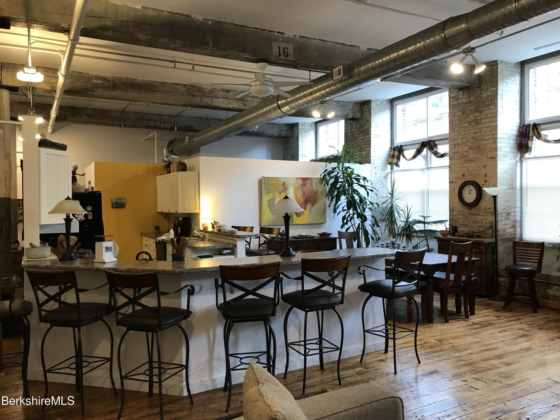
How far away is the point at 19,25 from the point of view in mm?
4191

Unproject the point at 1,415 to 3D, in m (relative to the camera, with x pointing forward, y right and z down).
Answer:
(3.22, -2.18, 1.61)

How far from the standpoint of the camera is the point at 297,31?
5363mm

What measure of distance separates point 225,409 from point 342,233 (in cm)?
424

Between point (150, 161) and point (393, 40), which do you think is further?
point (150, 161)

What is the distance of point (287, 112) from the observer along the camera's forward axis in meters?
6.74

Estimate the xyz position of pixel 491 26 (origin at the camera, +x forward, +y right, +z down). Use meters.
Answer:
(3.65, 1.88, -1.63)

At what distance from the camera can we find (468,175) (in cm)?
741

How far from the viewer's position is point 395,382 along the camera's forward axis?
12.2 feet

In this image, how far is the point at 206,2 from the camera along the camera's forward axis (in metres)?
4.52

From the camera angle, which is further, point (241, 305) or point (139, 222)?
point (139, 222)

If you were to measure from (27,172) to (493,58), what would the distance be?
7.01m

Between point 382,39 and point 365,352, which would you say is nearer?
point 365,352

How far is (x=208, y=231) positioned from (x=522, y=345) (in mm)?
5011

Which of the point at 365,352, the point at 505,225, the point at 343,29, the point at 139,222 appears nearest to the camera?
the point at 365,352

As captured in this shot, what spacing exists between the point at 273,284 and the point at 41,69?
5.65 metres

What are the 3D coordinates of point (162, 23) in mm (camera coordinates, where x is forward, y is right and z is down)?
(4547, -1299, -2057)

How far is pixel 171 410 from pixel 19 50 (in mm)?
5695

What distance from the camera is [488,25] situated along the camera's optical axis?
3658 millimetres

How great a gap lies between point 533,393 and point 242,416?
3.01 m

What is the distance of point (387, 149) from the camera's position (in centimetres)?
978

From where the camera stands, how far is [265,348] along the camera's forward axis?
3875 millimetres

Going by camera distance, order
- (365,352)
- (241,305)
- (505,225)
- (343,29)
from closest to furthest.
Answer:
(241,305), (365,352), (343,29), (505,225)
